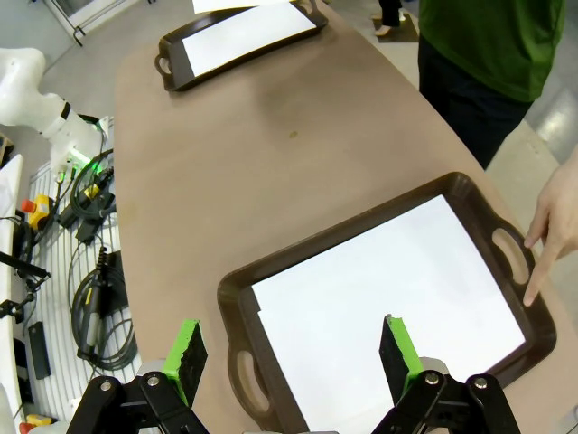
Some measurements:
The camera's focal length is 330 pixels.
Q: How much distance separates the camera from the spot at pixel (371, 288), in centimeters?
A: 41cm
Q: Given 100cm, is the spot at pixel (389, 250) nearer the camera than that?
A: Yep
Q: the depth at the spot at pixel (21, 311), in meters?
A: 0.67m
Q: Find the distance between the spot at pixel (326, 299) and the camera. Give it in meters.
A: 0.41m
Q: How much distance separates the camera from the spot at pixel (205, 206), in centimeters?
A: 51cm
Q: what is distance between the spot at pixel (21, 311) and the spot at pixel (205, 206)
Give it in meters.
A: 0.70m
